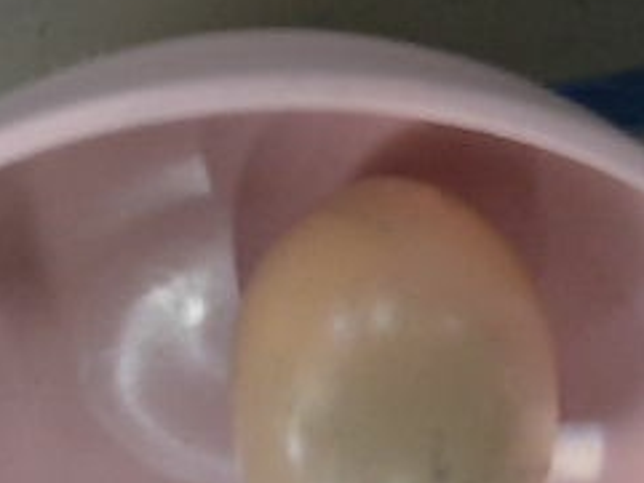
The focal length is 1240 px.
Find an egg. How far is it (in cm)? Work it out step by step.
Pixel: (394, 366)
Endpoints: (233, 390), (557, 390)
Apparent size = 557 − 233 = 324 px
True size ≈ 4.1 cm
Depth = focal length × true size / apparent size = 1240 × 4.1 / 324 = 15.7 cm
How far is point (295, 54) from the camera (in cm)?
11.3
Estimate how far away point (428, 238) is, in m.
0.15
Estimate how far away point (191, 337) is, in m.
0.17
